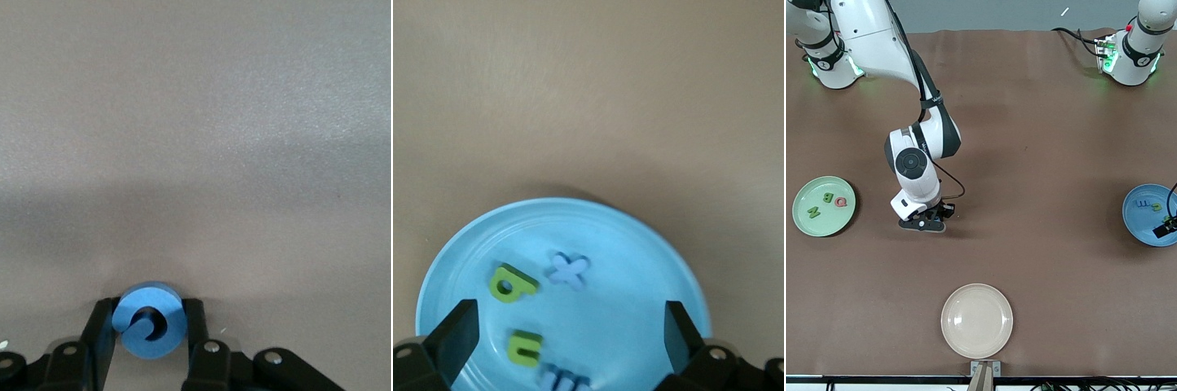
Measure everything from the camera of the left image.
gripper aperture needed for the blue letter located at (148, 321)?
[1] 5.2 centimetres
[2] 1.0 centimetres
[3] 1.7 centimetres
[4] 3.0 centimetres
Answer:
4
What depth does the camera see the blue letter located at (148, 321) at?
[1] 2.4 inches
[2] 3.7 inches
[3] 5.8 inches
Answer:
3
